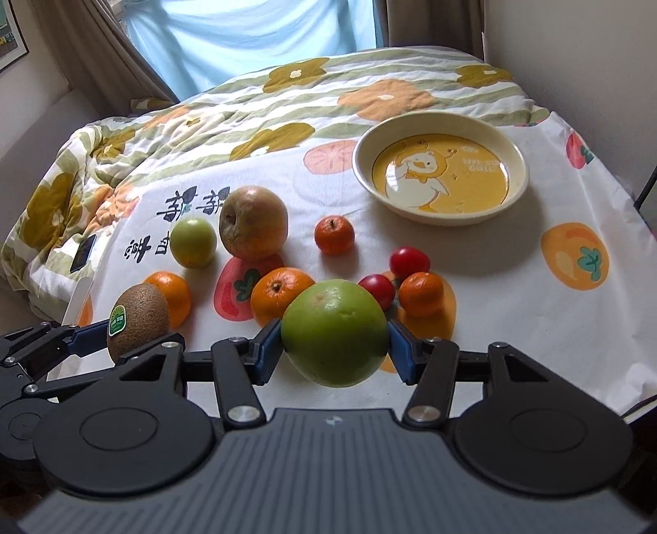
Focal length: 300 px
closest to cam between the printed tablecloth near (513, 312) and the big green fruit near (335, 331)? the big green fruit
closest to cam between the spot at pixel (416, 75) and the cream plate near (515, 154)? the cream plate near (515, 154)
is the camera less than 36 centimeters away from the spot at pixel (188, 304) yep
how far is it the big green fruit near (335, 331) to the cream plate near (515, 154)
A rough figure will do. 32 centimeters
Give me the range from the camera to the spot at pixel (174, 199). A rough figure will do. 42 centimeters
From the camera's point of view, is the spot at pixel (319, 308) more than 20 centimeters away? nope
